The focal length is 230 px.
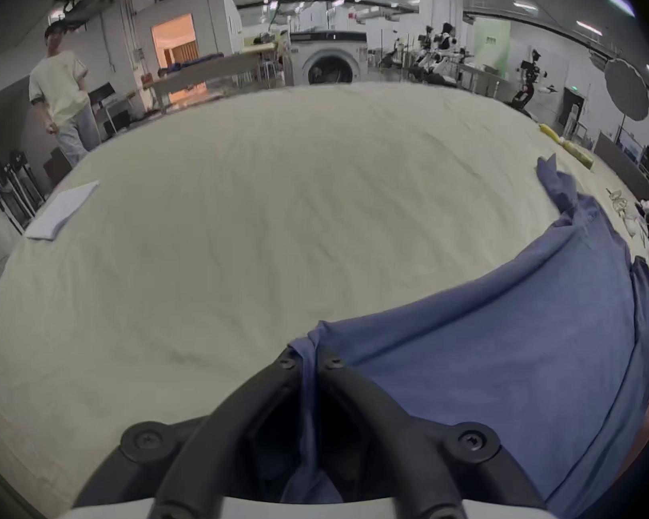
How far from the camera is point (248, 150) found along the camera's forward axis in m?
0.28

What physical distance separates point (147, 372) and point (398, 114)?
53.7cm

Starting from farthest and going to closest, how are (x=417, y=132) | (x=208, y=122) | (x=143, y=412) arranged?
1. (x=208, y=122)
2. (x=417, y=132)
3. (x=143, y=412)

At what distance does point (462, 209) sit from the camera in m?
0.21

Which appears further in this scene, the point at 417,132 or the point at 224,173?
the point at 417,132

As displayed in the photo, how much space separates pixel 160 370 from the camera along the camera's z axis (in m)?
0.11

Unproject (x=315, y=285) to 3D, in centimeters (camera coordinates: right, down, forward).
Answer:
(-0.6, 1.8, 15.4)

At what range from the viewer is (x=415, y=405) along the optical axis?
120 mm

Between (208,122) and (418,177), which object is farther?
(208,122)

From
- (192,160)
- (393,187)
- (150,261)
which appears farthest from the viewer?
(192,160)

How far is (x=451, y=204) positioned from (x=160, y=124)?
762mm

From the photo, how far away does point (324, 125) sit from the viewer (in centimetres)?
33.5

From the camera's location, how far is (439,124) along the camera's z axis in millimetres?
362

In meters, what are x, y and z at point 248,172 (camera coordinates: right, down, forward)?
(-0.089, -0.104, 0.245)

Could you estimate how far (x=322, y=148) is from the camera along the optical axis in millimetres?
277

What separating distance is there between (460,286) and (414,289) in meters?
0.04

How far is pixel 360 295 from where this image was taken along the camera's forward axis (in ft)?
0.49

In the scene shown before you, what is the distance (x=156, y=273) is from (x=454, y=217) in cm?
27.9

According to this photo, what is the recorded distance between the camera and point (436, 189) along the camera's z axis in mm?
225

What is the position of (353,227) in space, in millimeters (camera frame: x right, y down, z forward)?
(25, -26, 188)

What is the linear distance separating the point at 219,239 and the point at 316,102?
0.44m

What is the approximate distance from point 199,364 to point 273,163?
229 mm

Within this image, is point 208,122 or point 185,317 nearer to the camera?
point 185,317
